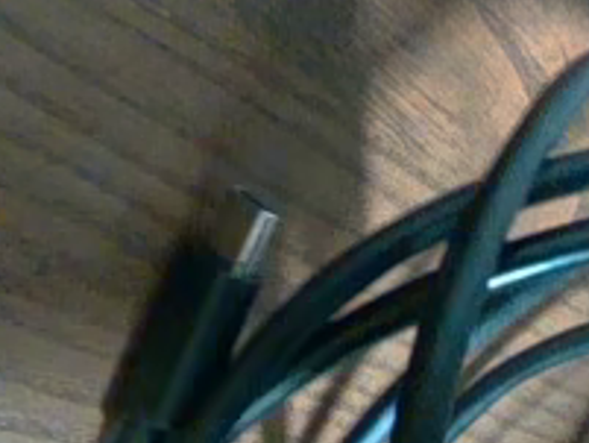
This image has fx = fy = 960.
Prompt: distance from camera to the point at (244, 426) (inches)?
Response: 4.4 in

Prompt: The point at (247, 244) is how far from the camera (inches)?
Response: 4.2 in

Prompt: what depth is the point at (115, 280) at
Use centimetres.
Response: 10.0 cm

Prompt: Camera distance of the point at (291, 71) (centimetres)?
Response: 10.4 cm

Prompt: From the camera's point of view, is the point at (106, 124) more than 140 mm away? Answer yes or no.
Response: no

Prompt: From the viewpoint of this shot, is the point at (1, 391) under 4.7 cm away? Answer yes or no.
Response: no

